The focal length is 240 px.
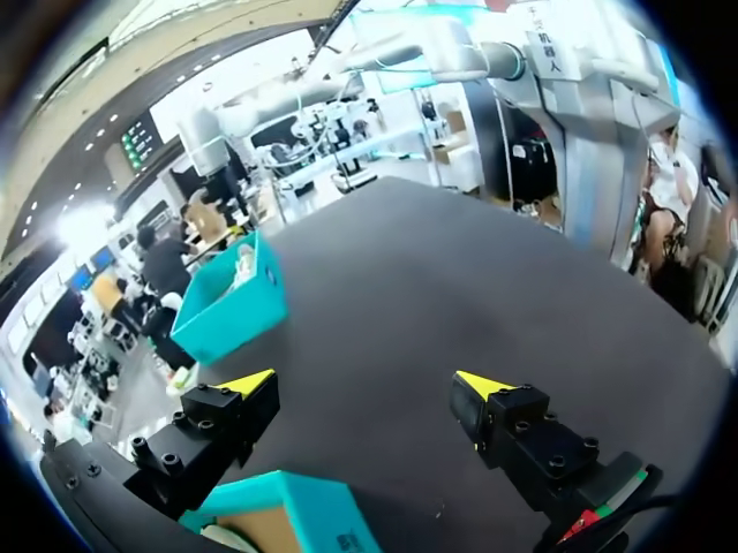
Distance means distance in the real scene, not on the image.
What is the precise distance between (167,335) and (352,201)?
1.39m

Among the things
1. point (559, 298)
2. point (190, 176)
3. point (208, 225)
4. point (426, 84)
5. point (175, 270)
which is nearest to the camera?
point (559, 298)

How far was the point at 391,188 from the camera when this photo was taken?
1.00 m

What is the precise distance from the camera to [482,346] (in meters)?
0.34

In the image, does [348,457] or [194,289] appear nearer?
[348,457]

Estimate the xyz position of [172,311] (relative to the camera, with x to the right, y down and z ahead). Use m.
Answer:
(-1.232, 0.184, 1.181)

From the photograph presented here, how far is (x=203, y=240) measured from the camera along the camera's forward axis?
1856 millimetres

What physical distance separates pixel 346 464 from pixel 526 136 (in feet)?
8.34

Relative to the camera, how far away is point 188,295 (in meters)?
0.63

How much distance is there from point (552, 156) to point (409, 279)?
2236 millimetres

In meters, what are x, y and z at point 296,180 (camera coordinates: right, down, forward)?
(-0.668, -0.985, 2.135)

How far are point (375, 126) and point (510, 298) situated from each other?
5.51 metres

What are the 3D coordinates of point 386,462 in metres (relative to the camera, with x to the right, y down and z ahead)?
(0.027, 0.242, 0.262)

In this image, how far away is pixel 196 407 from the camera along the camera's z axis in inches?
2.39

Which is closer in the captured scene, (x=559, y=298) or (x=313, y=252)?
(x=559, y=298)

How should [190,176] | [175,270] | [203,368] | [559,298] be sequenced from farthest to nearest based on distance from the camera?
1. [190,176]
2. [175,270]
3. [203,368]
4. [559,298]

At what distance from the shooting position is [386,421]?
31.1 cm

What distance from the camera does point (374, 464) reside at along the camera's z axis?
10.40 inches

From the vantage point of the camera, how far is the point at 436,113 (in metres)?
2.82

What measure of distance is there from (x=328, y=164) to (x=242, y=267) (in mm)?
1968

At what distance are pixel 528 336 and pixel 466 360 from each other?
0.11m

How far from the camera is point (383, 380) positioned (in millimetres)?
365
